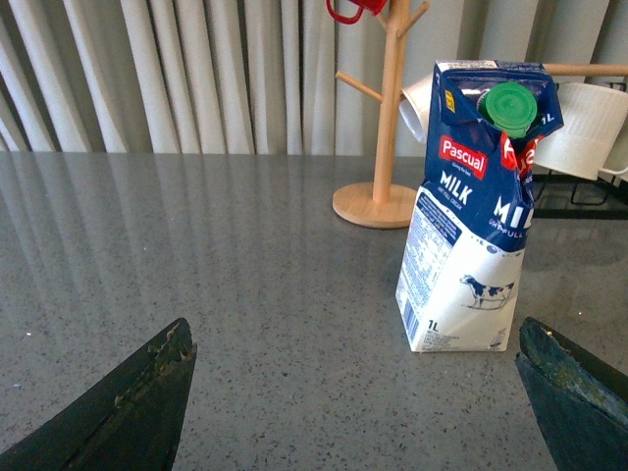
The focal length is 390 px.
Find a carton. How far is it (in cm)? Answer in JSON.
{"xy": [474, 208], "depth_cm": 24.1}
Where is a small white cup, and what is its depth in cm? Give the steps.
Location: (576, 151)
Opposite edges: (578, 176), (594, 85)
Apparent size = sqrt((594 - 578)^2 + (176 - 85)^2) = 92 px
True size: about 9.9 cm
Depth = focal length * true size / apparent size = 390 * 9.9 / 92 = 42.0 cm
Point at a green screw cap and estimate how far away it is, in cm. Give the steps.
Location: (508, 105)
Opposite edges: (490, 91), (531, 122)
Apparent size = sqrt((531 - 490)^2 + (122 - 91)^2) = 51 px
True size: about 2.9 cm
Depth = focal length * true size / apparent size = 390 * 2.9 / 51 = 22.2 cm
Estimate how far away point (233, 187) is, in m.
0.59
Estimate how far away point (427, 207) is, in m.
0.29
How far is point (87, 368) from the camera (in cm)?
27.9
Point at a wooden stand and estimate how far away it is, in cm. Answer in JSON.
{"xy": [380, 205], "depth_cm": 50.5}
